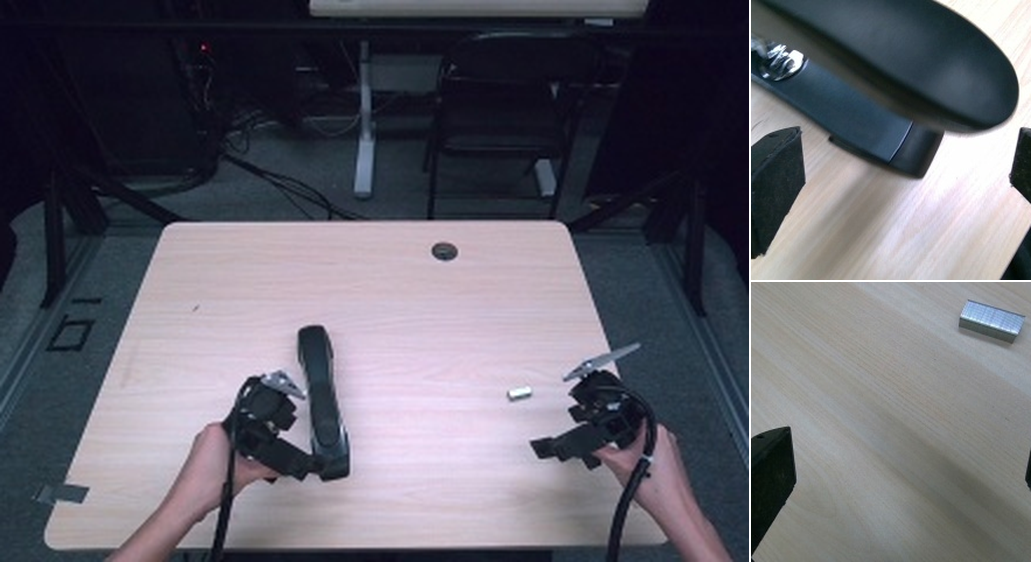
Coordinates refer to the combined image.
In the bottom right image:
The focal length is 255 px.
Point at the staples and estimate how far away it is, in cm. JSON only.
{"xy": [991, 319], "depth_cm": 14.3}
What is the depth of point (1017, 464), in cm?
13.9
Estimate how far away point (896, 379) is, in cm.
16.2
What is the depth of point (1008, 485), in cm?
13.8
